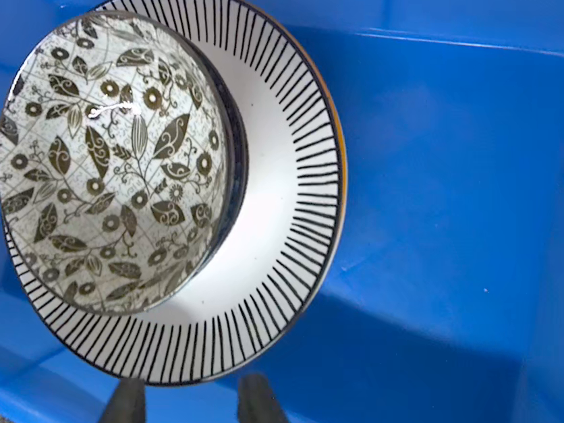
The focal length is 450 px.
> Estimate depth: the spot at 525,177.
26.5 centimeters
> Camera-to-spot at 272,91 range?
24.8 centimeters
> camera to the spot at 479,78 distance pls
26.7 centimeters
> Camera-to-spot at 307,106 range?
23.3 centimeters
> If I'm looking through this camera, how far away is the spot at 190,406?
26.1 centimeters
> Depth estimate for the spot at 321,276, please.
22.8 centimeters
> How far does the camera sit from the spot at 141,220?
22.1 centimeters
